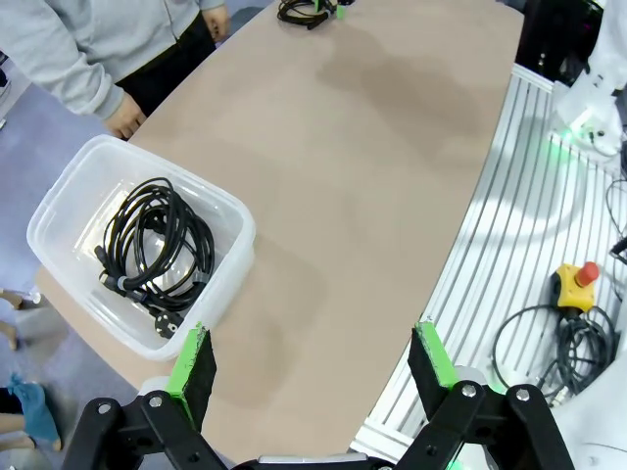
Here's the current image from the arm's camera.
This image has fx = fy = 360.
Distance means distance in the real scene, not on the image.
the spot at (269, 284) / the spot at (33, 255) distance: 181.2cm
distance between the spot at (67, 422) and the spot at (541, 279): 186.2cm
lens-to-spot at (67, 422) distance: 121.6cm
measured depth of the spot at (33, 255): 153.9cm
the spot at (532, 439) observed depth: 7.0cm
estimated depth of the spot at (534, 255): 61.8cm
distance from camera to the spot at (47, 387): 128.2cm
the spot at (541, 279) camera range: 59.9cm
